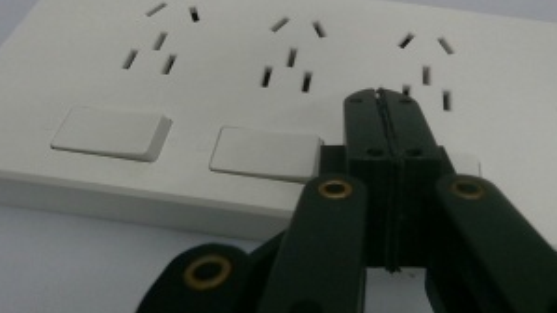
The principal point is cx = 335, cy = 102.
Taking the camera as the origin, where is the white rocker switch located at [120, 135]? Express it as x, y, z in metres along x forward, y right, z up.
=> (0.111, -0.059, -0.009)
Estimate the camera-relative 3D coordinates of the white power strip. Units: metres. Axes: x forward, y right, z up.
=> (0.117, -0.055, -0.003)
